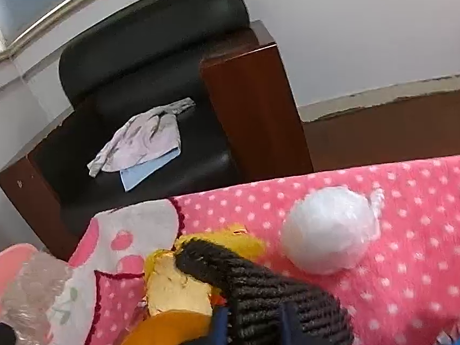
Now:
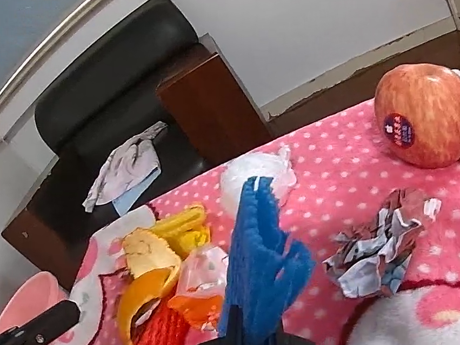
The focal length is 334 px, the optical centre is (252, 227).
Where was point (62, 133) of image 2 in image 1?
[85, 85]
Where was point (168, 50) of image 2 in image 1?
[216, 27]
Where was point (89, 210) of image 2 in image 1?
[93, 174]
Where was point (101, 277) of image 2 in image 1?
[97, 275]
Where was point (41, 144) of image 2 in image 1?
[59, 91]
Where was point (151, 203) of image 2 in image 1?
[177, 199]
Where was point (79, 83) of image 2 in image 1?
[114, 38]
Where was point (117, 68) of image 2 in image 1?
[157, 32]
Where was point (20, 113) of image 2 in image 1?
[46, 54]
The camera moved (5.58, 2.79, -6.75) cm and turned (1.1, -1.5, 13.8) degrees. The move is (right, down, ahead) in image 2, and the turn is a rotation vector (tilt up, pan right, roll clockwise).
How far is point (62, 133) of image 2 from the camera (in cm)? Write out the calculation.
In image 1: (85, 85)
Lens distortion: too large to triangulate
Depth by eye ≈ 123.7 cm
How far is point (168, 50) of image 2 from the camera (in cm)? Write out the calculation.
In image 1: (216, 27)
Lens distortion: too large to triangulate
Depth by eye ≈ 113.9 cm
